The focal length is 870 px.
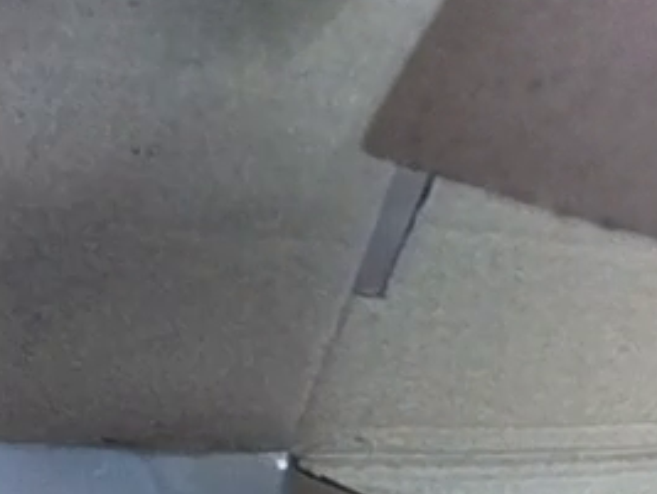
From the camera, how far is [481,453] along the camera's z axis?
0.13 meters

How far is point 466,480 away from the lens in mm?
126

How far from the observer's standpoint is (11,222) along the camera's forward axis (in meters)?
0.09

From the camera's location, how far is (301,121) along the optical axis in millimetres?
94

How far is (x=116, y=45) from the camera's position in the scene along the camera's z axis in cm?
8.7

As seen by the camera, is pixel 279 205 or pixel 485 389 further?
pixel 485 389

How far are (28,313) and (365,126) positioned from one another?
0.04m

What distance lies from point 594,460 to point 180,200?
8.0 centimetres

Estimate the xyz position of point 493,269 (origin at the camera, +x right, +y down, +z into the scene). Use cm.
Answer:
(2.1, 0.3, 10.9)

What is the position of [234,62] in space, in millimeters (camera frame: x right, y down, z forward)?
(-10, -19, 90)

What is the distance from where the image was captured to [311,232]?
0.331ft

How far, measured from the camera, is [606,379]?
0.407 ft

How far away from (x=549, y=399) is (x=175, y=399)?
54 mm

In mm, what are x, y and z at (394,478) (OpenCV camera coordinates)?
(9, 34, 123)

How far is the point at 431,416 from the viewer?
4.75 inches

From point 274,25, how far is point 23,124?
0.03 meters

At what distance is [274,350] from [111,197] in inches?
1.13

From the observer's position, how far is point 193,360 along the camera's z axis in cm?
10.7

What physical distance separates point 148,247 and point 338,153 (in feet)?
0.08
